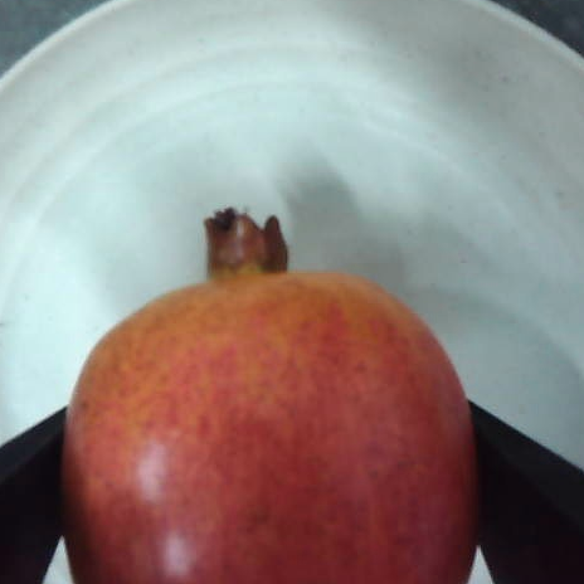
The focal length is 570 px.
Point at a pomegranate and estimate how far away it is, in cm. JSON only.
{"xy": [269, 431], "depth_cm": 7.5}
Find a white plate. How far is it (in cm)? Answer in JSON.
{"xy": [439, 154], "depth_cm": 13.7}
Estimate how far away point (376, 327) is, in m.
0.087
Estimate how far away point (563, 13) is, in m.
0.130
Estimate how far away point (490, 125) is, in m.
0.132
